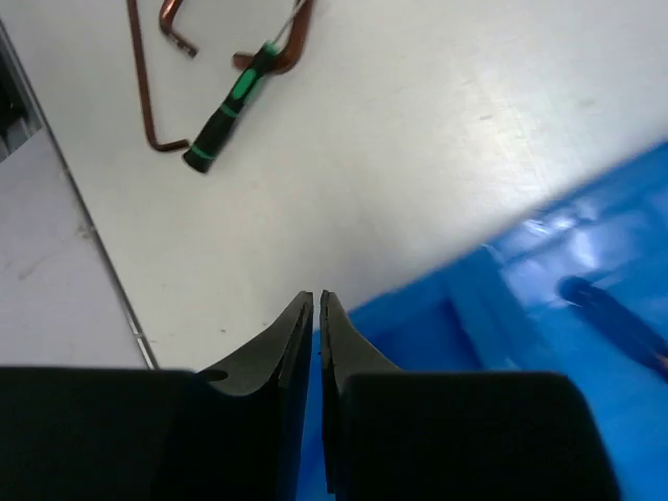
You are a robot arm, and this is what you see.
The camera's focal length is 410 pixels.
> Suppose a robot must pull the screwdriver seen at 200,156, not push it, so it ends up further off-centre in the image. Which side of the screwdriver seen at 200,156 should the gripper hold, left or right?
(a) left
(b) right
(a) left
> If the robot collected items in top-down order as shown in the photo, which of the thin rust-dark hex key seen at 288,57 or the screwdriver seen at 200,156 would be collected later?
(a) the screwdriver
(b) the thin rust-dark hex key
(a) the screwdriver
